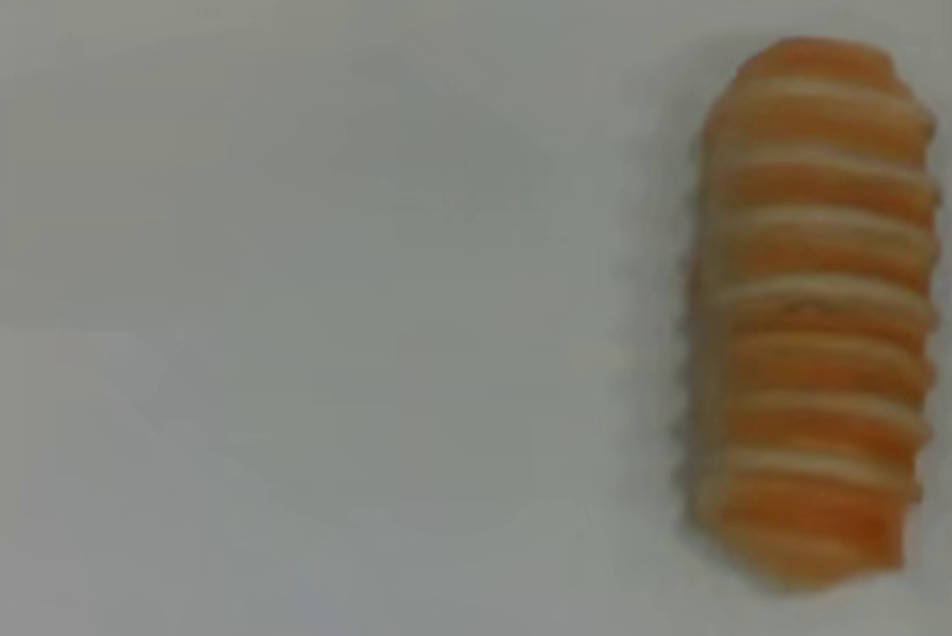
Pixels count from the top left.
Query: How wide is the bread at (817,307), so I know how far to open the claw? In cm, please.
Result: 6.5 cm
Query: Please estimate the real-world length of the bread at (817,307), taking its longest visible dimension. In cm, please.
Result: 15.1 cm
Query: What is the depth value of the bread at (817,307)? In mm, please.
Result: 416 mm
